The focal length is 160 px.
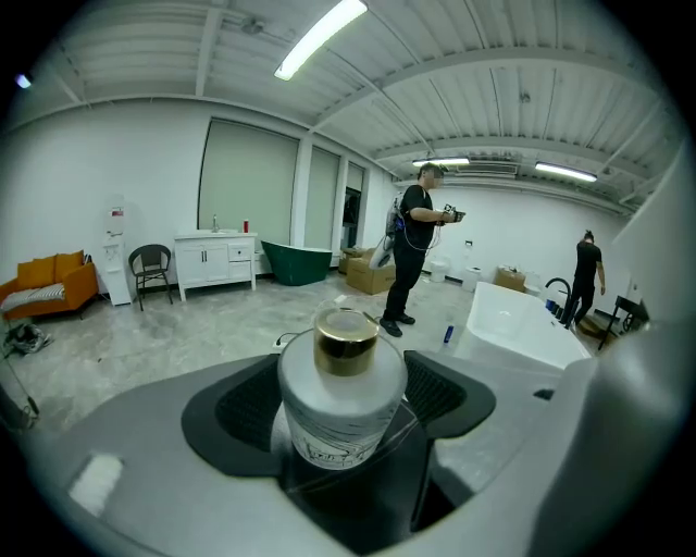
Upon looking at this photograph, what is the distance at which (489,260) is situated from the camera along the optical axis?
3392mm

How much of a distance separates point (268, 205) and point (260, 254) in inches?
34.26

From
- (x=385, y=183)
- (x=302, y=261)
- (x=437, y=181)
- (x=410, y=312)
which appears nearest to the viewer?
(x=437, y=181)

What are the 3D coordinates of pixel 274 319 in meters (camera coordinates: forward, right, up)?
(1.553, -0.732, -0.447)

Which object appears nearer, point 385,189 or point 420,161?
point 420,161

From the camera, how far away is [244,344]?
3.675 ft

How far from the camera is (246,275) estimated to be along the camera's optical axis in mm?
2034

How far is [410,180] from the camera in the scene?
13.799 feet

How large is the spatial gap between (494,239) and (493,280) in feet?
3.352

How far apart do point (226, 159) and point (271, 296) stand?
2.214m

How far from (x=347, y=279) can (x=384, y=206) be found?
288.3 cm

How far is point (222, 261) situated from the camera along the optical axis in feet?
5.794

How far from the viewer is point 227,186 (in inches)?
78.91

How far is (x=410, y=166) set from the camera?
3.876m

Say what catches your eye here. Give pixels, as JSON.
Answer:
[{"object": "bottle", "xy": [343, 397]}, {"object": "gold cap", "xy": [346, 339]}]

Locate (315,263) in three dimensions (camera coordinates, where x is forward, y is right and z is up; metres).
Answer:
(2.708, -0.518, 0.192)

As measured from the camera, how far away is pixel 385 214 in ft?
15.418

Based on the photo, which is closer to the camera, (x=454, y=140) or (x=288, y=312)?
(x=288, y=312)
